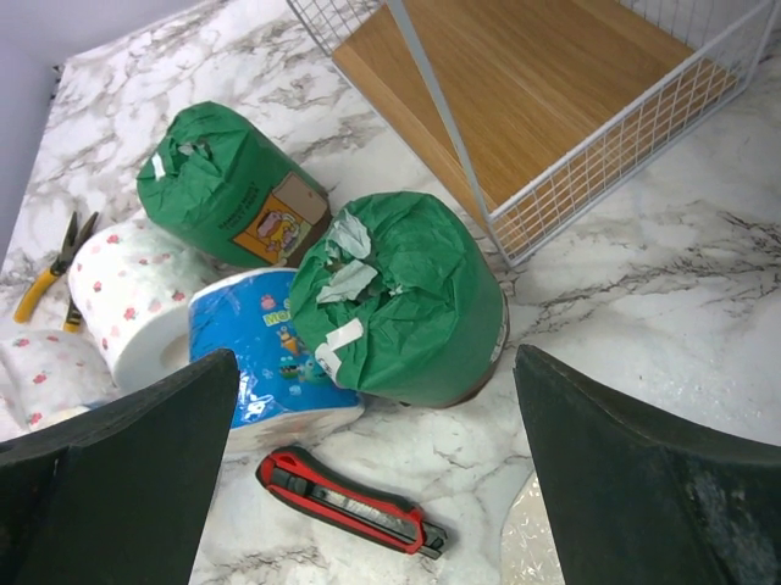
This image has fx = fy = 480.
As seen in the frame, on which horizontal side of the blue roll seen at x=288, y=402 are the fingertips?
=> right
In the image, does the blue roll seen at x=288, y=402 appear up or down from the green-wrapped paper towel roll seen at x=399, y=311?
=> down
